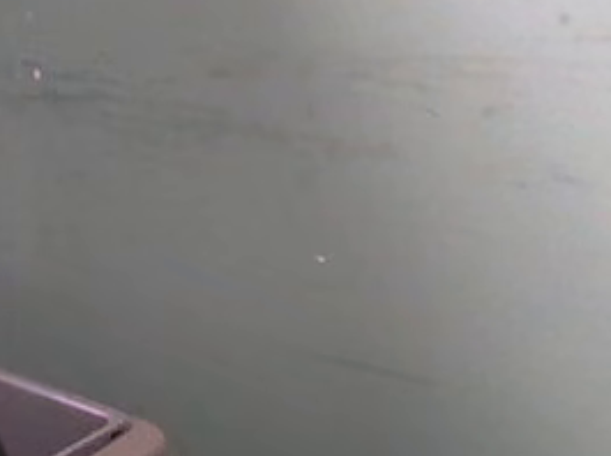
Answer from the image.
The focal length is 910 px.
Operator: Is the spot at pixel (8, 114) nearer to the camera than the spot at pixel (298, 102), or the other way round? Answer in a sentence.
Robot: For the spot at pixel (298, 102) versus the spot at pixel (8, 114), closer to the camera is the spot at pixel (298, 102).
Operator: How distant is the spot at pixel (8, 114) from the spot at pixel (88, 86) in mm? Answer in a sentence.
Robot: The spot at pixel (8, 114) lies at a distance from the spot at pixel (88, 86) of about 120 millimeters.
Operator: What's the camera depth reading for the spot at pixel (44, 61) in mm? Answer in a sentence.
Robot: The image puts the spot at pixel (44, 61) at a depth of 872 millimeters.
Operator: how much farther is the spot at pixel (238, 141) compared to the spot at pixel (515, 44)
Answer in mm. Answer in a sentence.
Robot: The spot at pixel (238, 141) is farther from the camera than the spot at pixel (515, 44) by 128 millimeters.
Operator: What depth does the camera see the spot at pixel (19, 344) at in mm? Answer in a sentence.
Robot: Along the camera's viewing axis, the spot at pixel (19, 344) is 1014 millimeters out.
Operator: Please tell me the depth of the spot at pixel (88, 86) as seen from the camera. Answer in mm. Answer in a sentence.
Robot: From the viewpoint of this photo, the spot at pixel (88, 86) is 856 millimeters away.
